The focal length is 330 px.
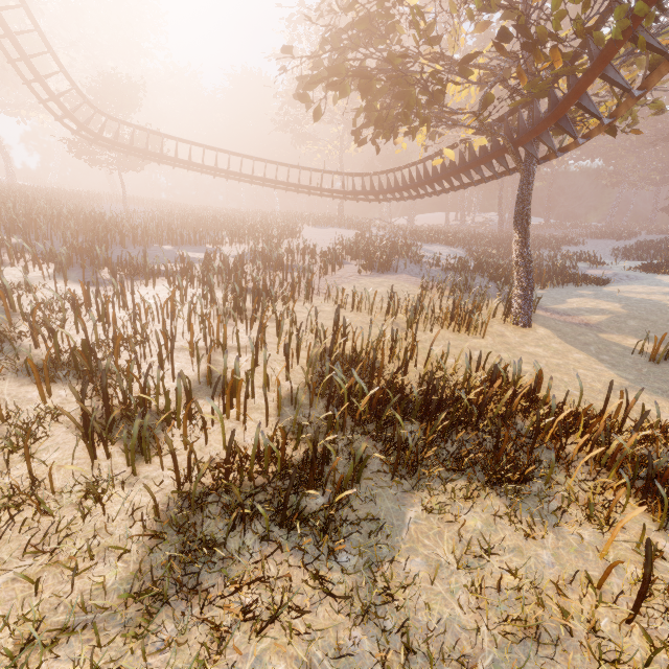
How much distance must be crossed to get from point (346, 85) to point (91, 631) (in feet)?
42.3

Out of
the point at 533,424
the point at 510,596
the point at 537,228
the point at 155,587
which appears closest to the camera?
the point at 155,587

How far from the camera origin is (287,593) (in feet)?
13.3

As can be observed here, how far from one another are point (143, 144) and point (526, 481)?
38.6 meters

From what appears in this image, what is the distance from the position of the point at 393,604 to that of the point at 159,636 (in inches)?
104

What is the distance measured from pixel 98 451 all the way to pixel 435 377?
23.9 feet

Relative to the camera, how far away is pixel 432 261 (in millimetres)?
25875

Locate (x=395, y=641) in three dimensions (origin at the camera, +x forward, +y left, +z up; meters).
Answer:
(3.81, -0.70, -3.49)

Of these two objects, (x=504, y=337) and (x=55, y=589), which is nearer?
(x=55, y=589)

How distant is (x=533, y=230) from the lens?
69500 millimetres

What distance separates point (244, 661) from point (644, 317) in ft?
65.6

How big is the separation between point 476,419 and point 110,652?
6.81m

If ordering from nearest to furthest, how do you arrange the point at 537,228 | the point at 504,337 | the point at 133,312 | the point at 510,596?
the point at 510,596 → the point at 133,312 → the point at 504,337 → the point at 537,228

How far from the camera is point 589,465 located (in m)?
6.56

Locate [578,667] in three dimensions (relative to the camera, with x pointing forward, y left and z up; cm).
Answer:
(376, -275, -375)

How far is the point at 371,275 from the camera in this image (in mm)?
19109

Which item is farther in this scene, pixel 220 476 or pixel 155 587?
pixel 220 476

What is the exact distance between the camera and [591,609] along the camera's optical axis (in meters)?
4.13

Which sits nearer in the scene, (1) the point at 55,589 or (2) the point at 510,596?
(1) the point at 55,589

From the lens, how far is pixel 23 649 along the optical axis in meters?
3.15

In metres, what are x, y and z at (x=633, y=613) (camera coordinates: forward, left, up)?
(3.97, -3.55, -3.31)

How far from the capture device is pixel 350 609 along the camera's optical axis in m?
3.91

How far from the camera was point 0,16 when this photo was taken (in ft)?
51.9
